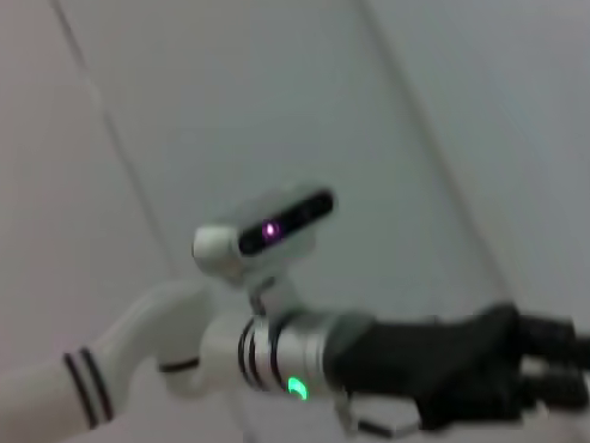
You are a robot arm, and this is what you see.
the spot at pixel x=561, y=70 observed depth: 710mm
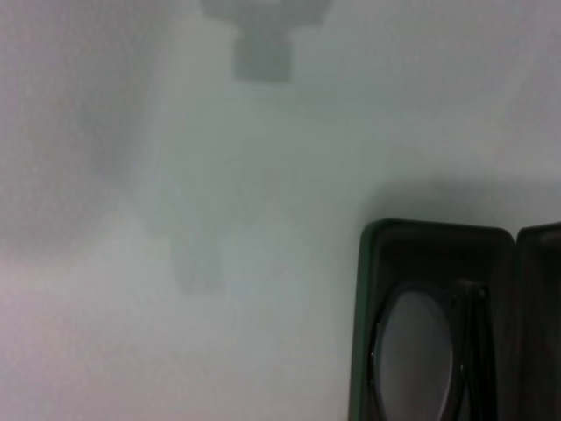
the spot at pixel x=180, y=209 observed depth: 229mm
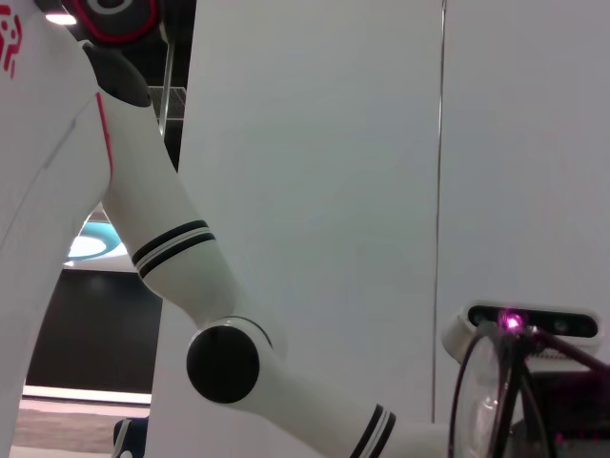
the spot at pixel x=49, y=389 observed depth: 3166mm
